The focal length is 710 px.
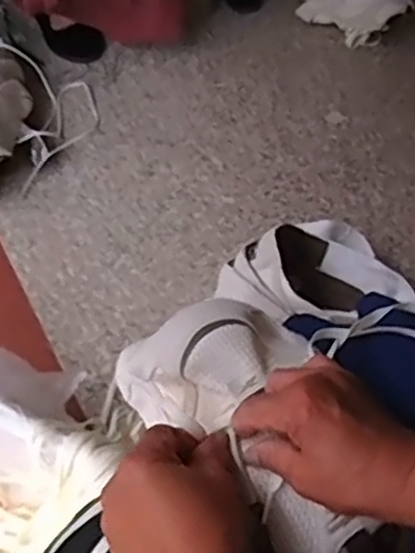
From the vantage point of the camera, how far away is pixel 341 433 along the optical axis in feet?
1.301

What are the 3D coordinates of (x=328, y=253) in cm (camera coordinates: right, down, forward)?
(17.5, -3.4, 101.6)

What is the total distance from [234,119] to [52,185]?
1.129ft

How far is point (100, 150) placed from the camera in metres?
1.253

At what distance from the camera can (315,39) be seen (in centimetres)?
140.3

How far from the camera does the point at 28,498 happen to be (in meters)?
0.878

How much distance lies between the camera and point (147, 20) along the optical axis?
1.372 metres

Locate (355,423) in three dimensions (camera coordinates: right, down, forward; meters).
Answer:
(0.083, 0.082, 0.401)

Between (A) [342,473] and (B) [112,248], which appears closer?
(A) [342,473]

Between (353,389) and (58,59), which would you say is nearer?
(353,389)

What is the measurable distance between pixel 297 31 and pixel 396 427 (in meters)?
1.175

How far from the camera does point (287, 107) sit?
1292 mm

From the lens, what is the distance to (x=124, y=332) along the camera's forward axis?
1.032m

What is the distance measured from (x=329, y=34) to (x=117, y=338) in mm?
791

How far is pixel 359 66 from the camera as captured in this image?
1.368 metres

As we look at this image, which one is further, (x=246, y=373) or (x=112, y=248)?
(x=112, y=248)

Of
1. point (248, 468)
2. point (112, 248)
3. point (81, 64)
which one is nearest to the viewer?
point (248, 468)

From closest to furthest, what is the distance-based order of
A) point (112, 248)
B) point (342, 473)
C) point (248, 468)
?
point (342, 473)
point (248, 468)
point (112, 248)

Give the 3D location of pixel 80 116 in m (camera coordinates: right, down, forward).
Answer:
(-0.235, -0.298, 1.309)

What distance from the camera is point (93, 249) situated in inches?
44.32

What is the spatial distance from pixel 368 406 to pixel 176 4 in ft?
3.711

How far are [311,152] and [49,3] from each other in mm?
558

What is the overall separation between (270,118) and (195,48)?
265 mm
